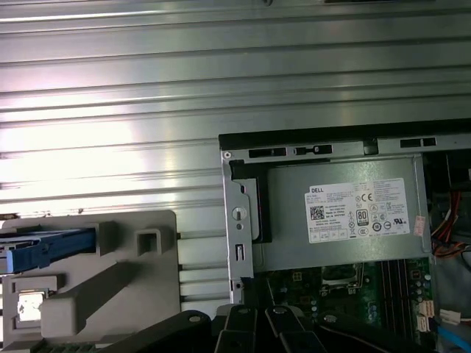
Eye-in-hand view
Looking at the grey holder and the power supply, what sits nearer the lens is the power supply.
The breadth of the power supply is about 7.6 centimeters.
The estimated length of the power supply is 12.0 centimeters.
